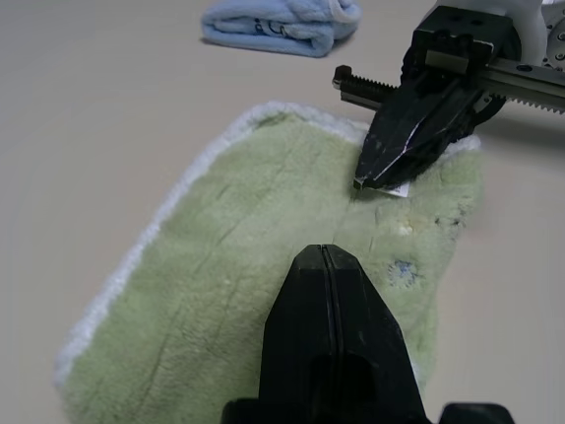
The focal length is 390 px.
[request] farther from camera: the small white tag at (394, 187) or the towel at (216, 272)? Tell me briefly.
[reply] The small white tag is farther.
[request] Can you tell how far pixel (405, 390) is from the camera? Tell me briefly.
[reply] Somewhere near 0.069 metres.
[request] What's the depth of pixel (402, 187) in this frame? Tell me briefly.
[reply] Around 0.186 metres.
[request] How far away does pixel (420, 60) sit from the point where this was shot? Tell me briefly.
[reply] Approximately 0.206 metres.
